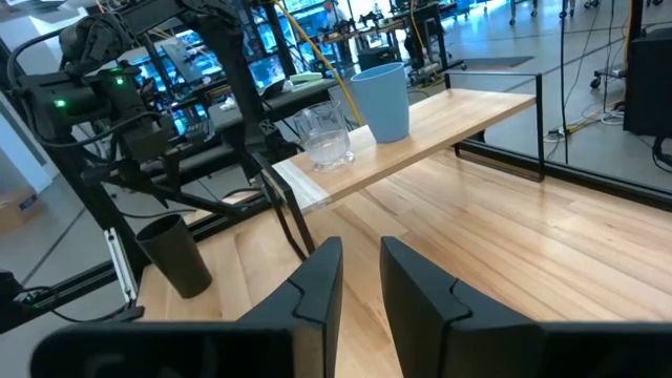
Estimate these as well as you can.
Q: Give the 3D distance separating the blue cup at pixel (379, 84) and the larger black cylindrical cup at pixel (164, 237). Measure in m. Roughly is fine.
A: Approximately 0.41 m
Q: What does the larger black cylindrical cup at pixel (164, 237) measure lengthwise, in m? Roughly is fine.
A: Approximately 0.14 m
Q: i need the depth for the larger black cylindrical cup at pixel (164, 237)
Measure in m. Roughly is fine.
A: Approximately 0.54 m
